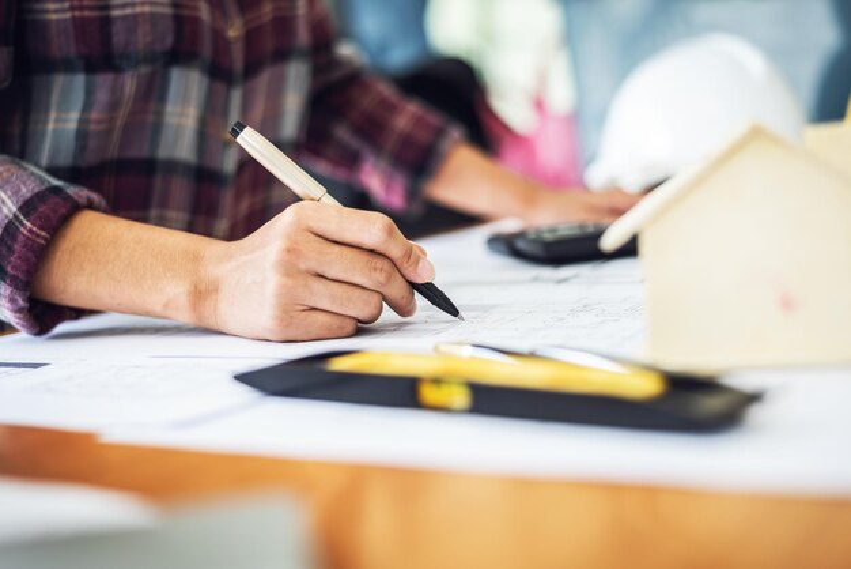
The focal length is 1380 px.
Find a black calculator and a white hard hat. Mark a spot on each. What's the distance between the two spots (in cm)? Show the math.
Black calculator: at (559, 244), depth ≈ 95.7 cm
White hard hat: at (688, 110), depth ≈ 136.7 cm
Difference in the image plane ≈ 22.1 cm
Depth difference = 136.7 - 95.7 = 41.0 cm
Straight-line distance = √(difference in the image plane² + depth difference²) = √(22.1² + 41.0²) = 46.6 cm
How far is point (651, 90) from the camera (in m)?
1.42
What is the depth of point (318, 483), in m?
0.54
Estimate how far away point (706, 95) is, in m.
1.36
